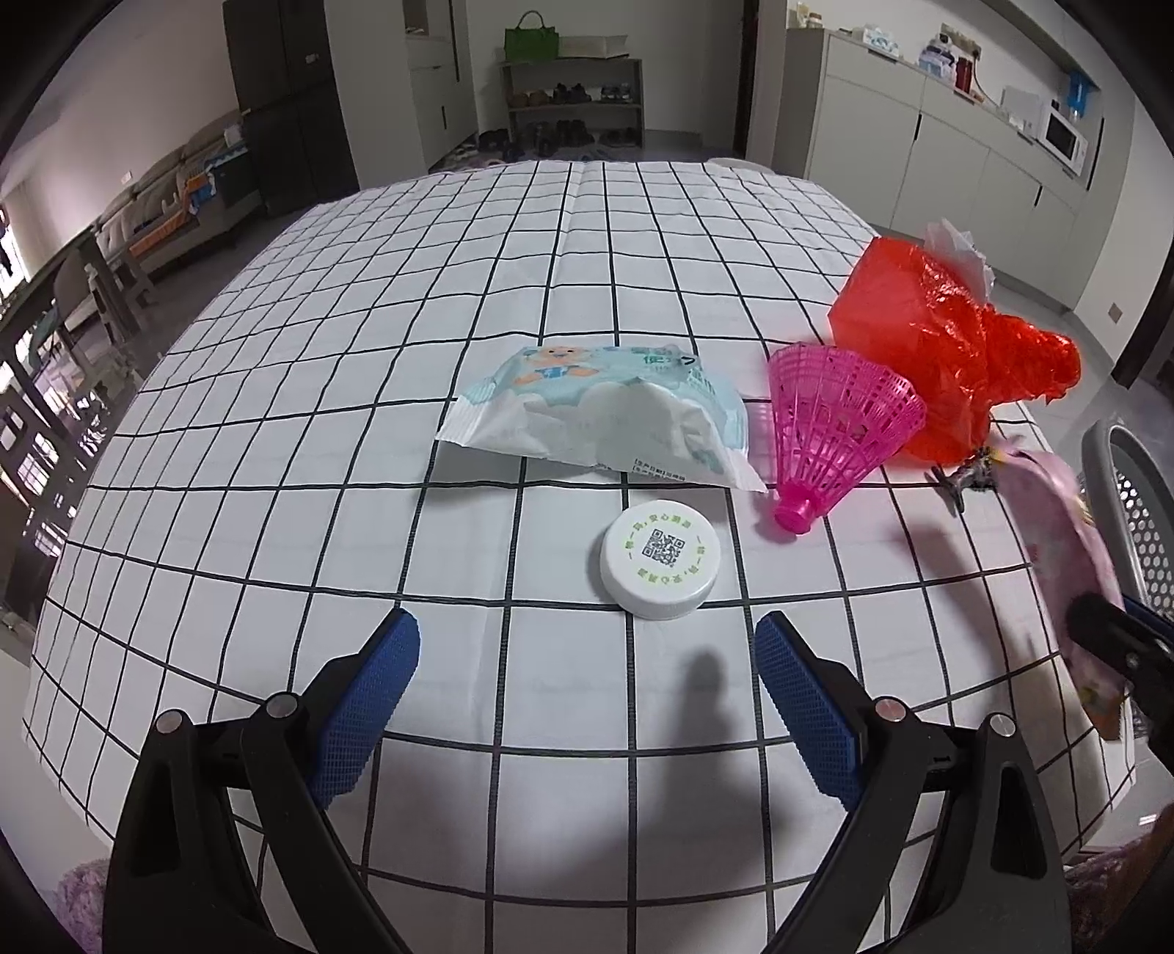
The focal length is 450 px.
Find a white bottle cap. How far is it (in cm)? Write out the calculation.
Position in the image: (662, 551)
Endpoints: (600, 559), (720, 559)
Span in the image = 720 - 600 = 120 px
Real span: about 3.8 cm
Distance = focal length * real span / span in the image = 450 * 3.8 / 120 = 14.2 cm
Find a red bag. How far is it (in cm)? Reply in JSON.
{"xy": [902, 310], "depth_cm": 13.0}
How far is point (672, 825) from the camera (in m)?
0.10
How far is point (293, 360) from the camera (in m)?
0.23
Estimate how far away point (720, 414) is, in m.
0.16
